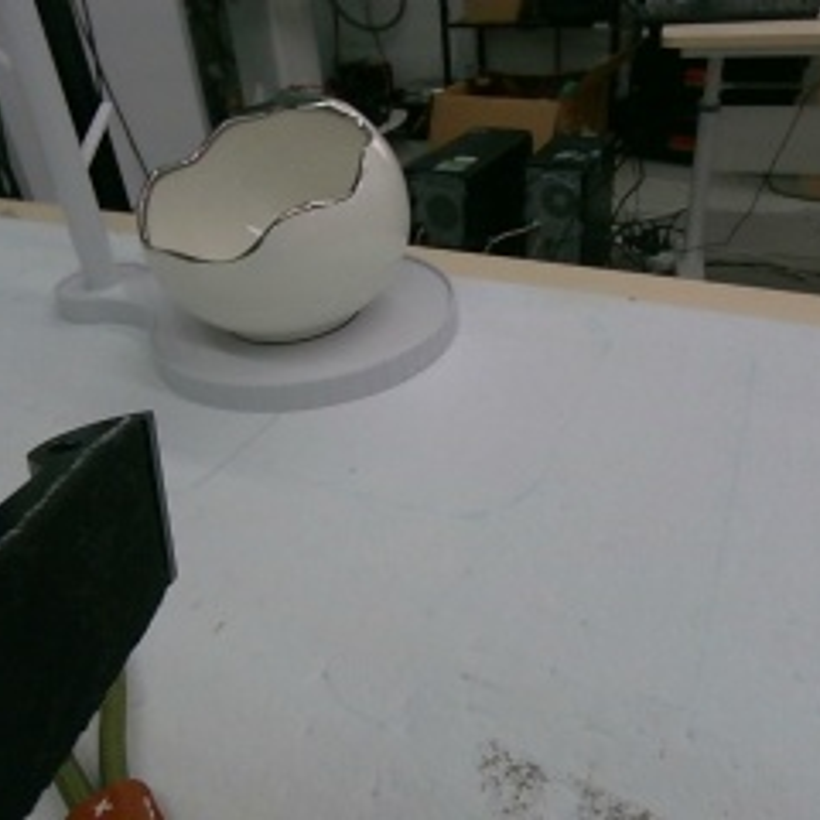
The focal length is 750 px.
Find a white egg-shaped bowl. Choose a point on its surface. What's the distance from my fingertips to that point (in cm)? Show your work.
Where the fingertips would meet: at (499, 452), depth: about 11.2 cm
White egg-shaped bowl: at (257, 264), depth: about 32.4 cm
Ahead = object depth - fingertip depth = 32.4 - 11.2 = 21.2 cm
Right of the fingertips: about -8.8 cm
Down from the fingertips: about -6.9 cm
Distance = sqrt(ahead^2 + right^2 + down^2) = sqrt(21.2^2 + (-8.8)^2 + (-6.9)^2) = 24.0 cm
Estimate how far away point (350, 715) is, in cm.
21.5
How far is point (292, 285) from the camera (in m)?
0.34
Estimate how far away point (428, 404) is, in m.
0.35
